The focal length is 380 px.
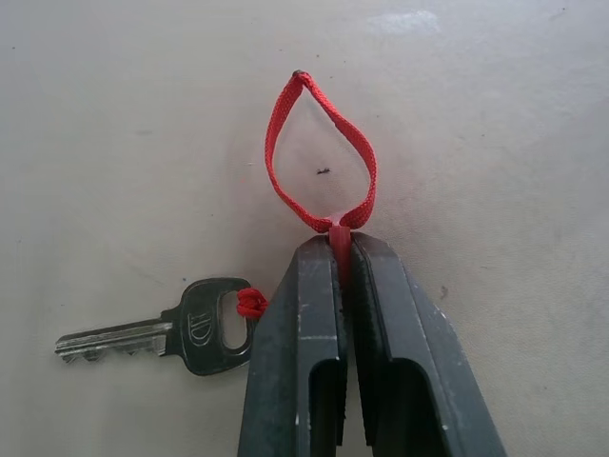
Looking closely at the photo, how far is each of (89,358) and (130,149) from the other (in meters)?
0.07

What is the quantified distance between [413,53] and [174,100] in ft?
0.29

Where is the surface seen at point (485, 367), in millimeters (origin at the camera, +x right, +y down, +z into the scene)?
(44, 34, 91)

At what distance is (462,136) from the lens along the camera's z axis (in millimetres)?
119

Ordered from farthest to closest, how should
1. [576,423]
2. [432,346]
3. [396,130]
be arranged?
[396,130] > [576,423] > [432,346]

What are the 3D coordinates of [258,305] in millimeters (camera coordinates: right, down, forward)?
(-12, 20, 101)

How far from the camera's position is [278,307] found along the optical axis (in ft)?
0.23

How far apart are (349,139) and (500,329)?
67mm

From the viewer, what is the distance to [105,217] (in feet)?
0.39

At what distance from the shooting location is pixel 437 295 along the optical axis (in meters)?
0.10

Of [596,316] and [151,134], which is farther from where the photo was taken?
[151,134]

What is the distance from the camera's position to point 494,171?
11.3 centimetres

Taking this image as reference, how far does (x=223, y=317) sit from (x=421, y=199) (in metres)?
0.07

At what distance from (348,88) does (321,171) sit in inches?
1.36

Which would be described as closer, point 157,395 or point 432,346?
point 432,346

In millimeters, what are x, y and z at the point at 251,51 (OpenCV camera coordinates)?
(-20, -66, 140)

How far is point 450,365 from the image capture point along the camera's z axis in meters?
0.06

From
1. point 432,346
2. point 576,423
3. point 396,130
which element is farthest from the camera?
point 396,130

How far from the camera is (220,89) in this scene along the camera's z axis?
134 mm

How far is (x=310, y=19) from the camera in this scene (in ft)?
0.47

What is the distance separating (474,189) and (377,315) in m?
0.06

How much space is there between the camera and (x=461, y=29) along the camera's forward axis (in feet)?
0.45
